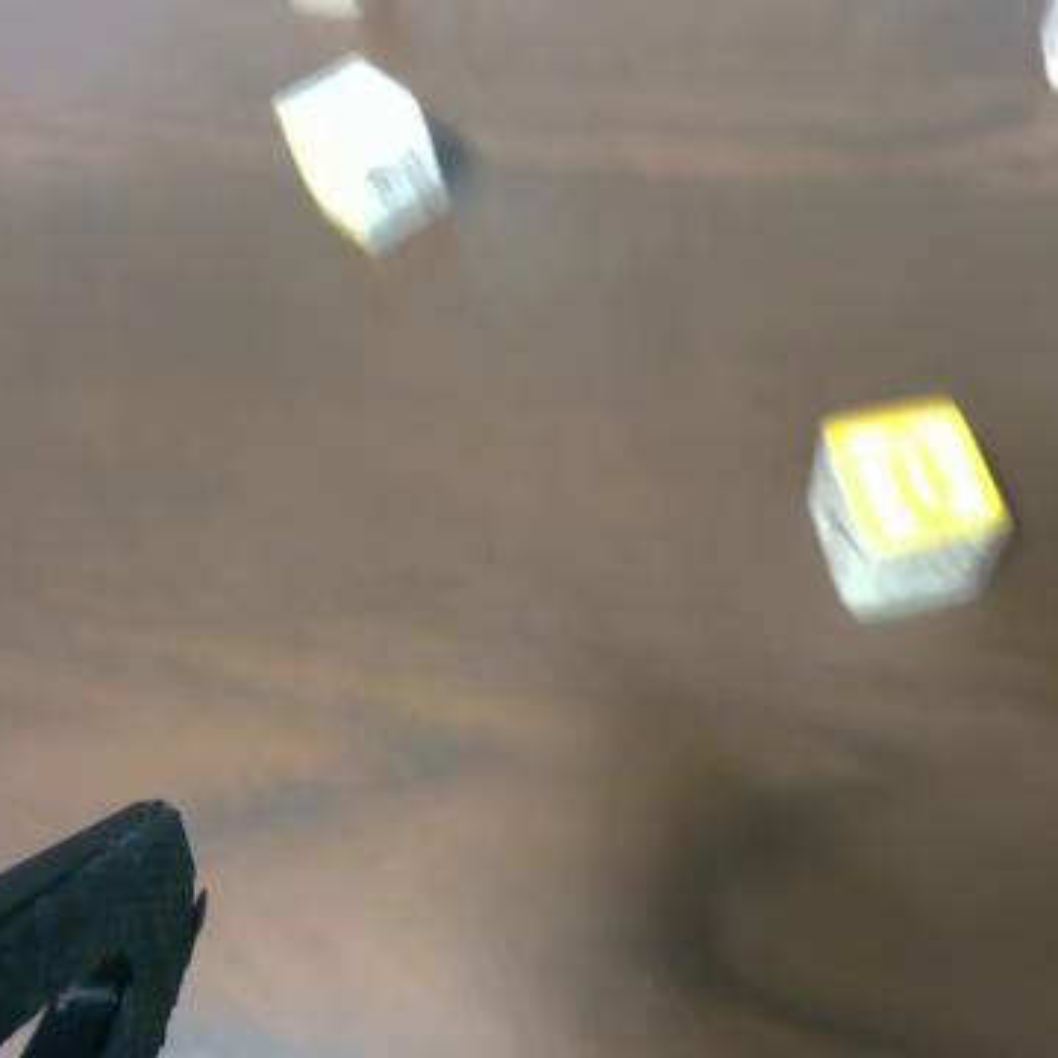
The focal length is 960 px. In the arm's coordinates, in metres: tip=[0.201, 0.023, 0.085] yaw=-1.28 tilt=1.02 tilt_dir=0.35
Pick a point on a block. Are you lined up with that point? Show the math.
Block: at (348, 113)
Where the gripper would land if it went straight down: (685, 1002)
Gap right in the image ≈ -0.088 m
Gap up in the image ≈ 0.218 m
Image right, in the arm's axes = (cos(yaw), sin(yaw)) = (cos(-1.28), sin(-1.28)) = (0.287, -0.958)
Image up, in the arm's axes = (-sin(yaw), cos(yaw)) = (0.958, 0.287)
Move = gap right · image right + gap up · image up = -0.088 · (0.287, -0.958) + 0.218 · (0.958, 0.287) = (0.184, 0.147) m
Target = tip + move = (0.201, 0.023) + (0.184, 0.147) = (0.385, 0.170) m
Distance to move = √(0.184² + 0.147²) = 0.236 m
Lined up (within 0.02 m)? 0.236 ≥ 0.02, so no
